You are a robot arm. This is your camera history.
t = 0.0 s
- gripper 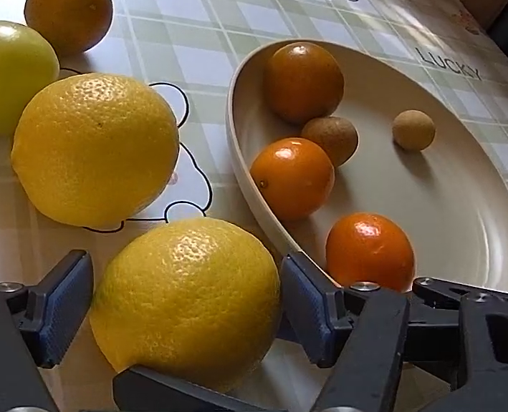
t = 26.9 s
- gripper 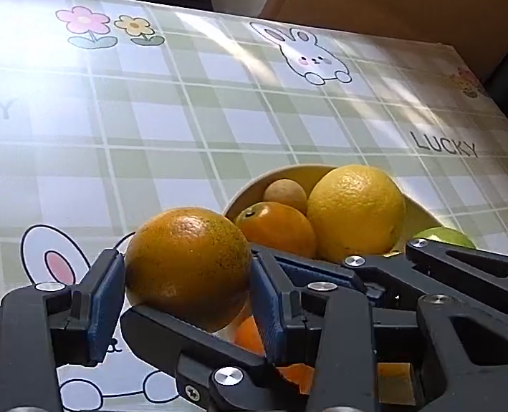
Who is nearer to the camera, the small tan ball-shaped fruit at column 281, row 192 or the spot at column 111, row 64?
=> The small tan ball-shaped fruit at column 281, row 192
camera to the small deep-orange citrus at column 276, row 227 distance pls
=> About 254 millimeters
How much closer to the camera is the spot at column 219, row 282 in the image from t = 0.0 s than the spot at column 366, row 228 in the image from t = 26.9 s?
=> 139 millimeters
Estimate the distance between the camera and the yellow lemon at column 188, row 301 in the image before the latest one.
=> About 130 millimeters
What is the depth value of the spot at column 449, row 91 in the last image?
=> About 553 millimeters
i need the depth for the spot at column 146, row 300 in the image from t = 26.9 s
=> About 143 millimeters
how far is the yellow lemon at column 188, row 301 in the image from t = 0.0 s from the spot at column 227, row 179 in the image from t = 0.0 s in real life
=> About 126 millimeters
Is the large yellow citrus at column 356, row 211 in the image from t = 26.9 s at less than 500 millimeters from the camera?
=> Yes
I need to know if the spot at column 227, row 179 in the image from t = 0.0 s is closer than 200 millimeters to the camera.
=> No
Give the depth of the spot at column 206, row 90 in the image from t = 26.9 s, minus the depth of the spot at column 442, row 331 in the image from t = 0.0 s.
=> 266 millimeters
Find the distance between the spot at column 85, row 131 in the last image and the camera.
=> About 295 millimeters
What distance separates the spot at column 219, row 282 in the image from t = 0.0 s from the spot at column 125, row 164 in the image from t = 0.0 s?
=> About 60 millimeters
